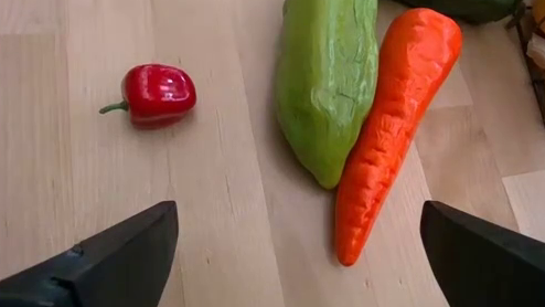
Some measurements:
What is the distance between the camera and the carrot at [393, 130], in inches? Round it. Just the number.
7
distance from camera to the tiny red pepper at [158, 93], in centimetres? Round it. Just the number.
17
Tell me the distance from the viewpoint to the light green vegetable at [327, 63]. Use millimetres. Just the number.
167
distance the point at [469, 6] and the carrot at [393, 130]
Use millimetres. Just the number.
112
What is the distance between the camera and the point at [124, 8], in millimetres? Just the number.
210
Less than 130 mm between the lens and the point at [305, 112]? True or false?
false
